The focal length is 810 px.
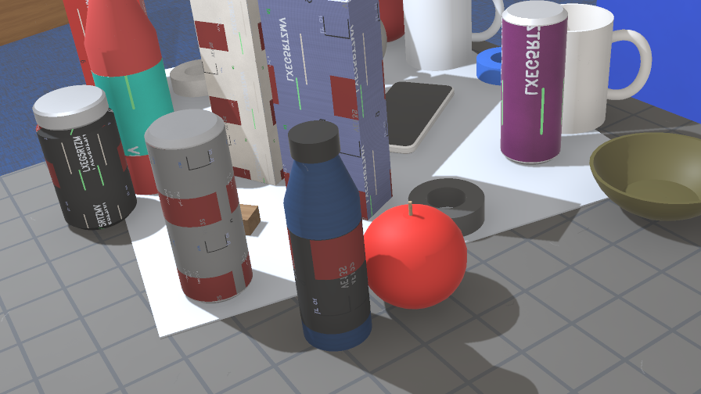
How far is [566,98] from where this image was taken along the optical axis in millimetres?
738

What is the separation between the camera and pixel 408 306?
542mm

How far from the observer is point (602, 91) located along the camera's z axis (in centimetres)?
74.5

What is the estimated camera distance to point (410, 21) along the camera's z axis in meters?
0.896

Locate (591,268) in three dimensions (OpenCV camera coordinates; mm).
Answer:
(174, 52, 585)

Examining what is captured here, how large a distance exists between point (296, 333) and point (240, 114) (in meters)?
0.228

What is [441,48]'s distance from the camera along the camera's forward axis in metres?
0.894

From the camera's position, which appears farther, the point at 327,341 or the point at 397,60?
the point at 397,60

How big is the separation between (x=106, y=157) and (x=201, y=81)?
10.28 inches

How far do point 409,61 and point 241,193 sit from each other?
30.7 centimetres

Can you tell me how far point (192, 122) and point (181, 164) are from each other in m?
0.033

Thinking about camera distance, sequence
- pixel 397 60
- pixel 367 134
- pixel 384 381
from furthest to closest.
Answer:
pixel 397 60 > pixel 367 134 > pixel 384 381

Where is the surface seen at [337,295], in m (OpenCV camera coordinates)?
(-0.008, 0.062, 0.510)

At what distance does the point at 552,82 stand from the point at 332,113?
0.190 m

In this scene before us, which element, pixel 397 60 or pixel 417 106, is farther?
pixel 397 60

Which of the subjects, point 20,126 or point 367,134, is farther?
point 20,126

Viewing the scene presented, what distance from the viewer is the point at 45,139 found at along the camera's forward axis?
639 mm

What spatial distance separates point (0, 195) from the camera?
754 mm

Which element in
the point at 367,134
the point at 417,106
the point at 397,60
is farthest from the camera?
the point at 397,60

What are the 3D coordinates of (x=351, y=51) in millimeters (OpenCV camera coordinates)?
(1, -105, 584)

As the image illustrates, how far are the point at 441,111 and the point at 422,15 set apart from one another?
130 millimetres

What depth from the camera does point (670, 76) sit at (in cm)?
110.9

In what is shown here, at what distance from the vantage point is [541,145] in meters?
0.699
